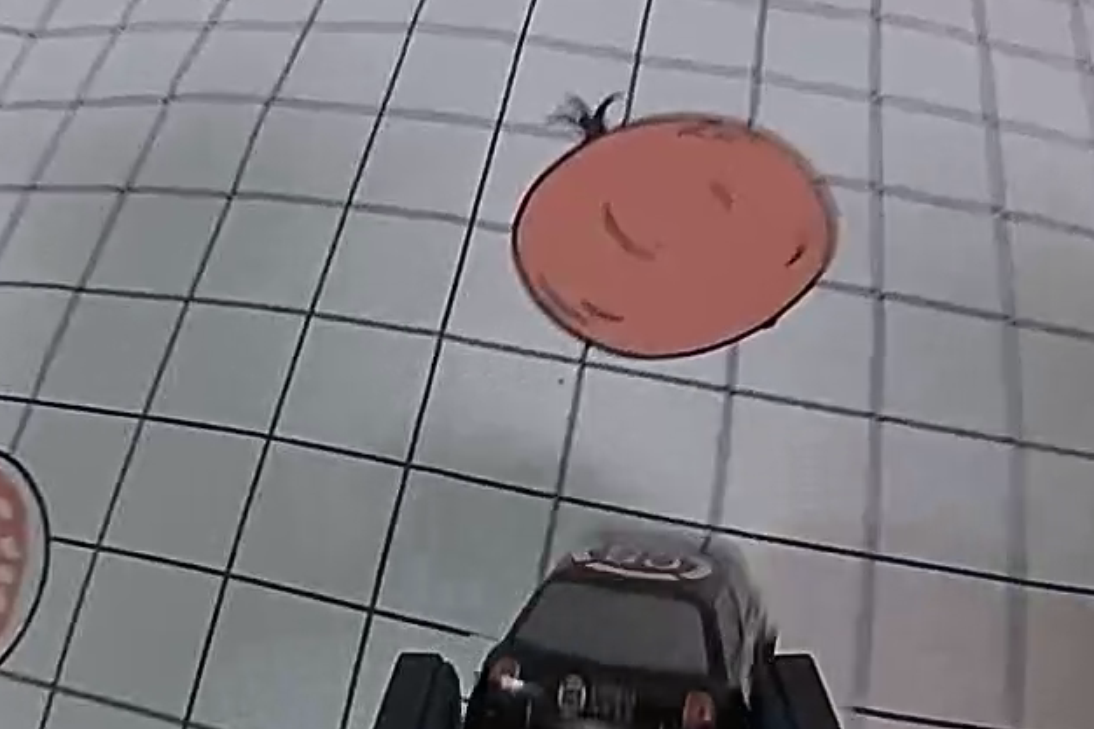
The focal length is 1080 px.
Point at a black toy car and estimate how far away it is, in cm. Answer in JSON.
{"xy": [621, 693], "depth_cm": 11.1}
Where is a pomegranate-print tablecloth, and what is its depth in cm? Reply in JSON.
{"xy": [180, 331], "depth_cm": 22.1}
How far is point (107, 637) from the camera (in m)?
0.19
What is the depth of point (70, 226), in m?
0.24
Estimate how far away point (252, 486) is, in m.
0.20
